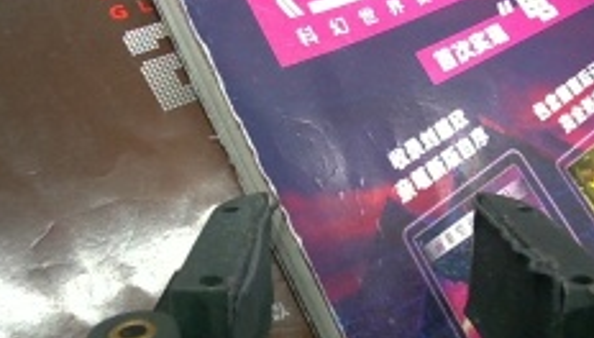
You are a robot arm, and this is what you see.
Input: Depth to the purple cover at <505, 83>, please.
A. 7.1 cm
B. 3.5 cm
C. 14.3 cm
Output: C
Input: ok so point <418, 39> and point <295, 257>, which one is further away from the camera in this shot
A. point <295, 257>
B. point <418, 39>
Output: B
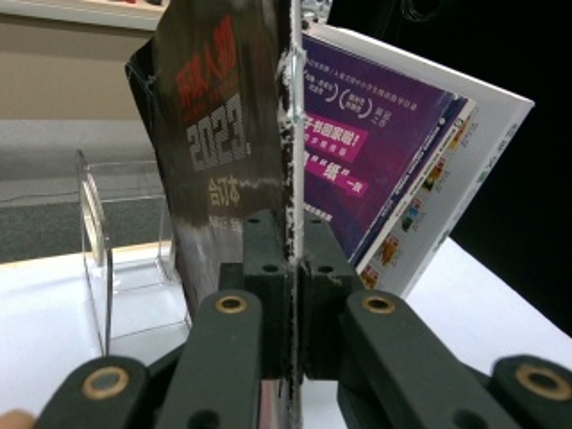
Input: Depth to point <399, 104>, please.
A. 25.3 cm
B. 60.8 cm
C. 39.3 cm
D. 94.2 cm
Output: A
Input: ok so point <319, 165> and the purple cover at <386, 147>, which one is further away from the camera in this shot
A. the purple cover at <386, 147>
B. point <319, 165>
Output: B
